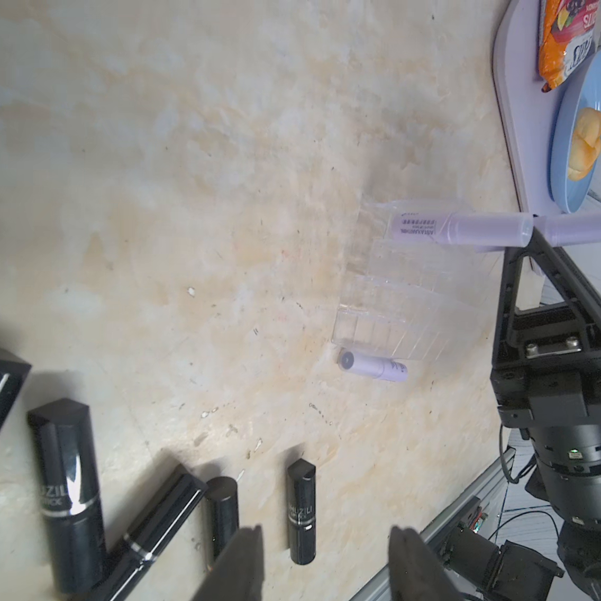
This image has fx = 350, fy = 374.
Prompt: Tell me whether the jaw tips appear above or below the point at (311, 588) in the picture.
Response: Above.

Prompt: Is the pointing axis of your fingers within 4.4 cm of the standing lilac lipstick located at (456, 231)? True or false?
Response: False.

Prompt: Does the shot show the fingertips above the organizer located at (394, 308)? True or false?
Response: False.

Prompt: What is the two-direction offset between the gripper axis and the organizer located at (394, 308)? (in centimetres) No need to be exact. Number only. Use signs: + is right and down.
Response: [7, 3]

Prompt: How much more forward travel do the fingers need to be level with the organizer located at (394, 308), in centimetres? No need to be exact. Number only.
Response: 22

